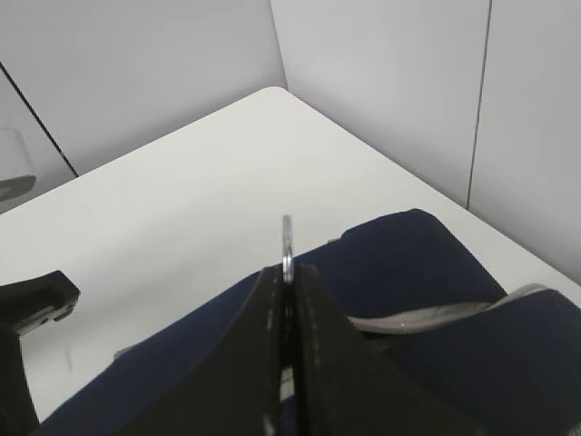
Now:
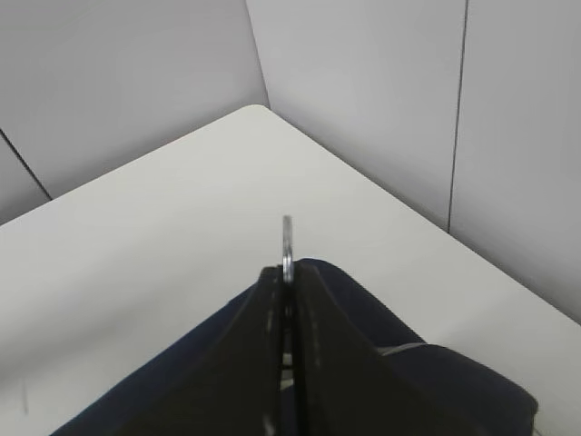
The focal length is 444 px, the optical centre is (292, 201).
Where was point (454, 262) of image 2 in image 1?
[475, 237]
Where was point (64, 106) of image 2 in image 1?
[92, 86]
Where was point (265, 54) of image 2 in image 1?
[286, 37]
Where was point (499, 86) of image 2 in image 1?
[526, 68]
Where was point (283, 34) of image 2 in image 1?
[306, 16]
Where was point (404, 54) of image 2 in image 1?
[431, 37]
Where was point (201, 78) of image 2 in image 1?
[222, 60]
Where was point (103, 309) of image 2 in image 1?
[137, 279]
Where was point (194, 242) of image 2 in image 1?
[222, 217]
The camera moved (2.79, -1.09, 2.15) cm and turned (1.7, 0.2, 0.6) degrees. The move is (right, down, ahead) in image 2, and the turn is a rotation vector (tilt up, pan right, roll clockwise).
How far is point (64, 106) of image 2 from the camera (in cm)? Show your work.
In image 1: (92, 86)
Lens distortion: small
Without the rotation = (92, 86) rotated by (-1.7, -0.2, -0.6) degrees = (90, 102)
Shift in x = 90 - 64 = 26 px
Pixels from centre = 90 - 292 = -202 px
Depth = (focal length × move right - pixels from centre × move ahead) / shift = (444 × 2.79 - (-202) × 2.15) / 26 = (1238.76 - (-434.3)) / 26 = 1673.06 / 26 = 64.3 cm
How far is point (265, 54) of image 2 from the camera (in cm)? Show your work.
In image 1: (286, 37)
Lens distortion: small
Without the rotation = (286, 37) rotated by (-1.7, -0.2, -0.6) degrees = (283, 52)
Shift in x = 283 - 265 = 18 px
Pixels from centre = 283 - 292 = -9 px
Depth = (focal length × move right - pixels from centre × move ahead) / shift = (444 × 2.79 - (-9) × 2.15) / 18 = (1238.76 - (-19.35)) / 18 = 1258.11 / 18 = 69.9 cm
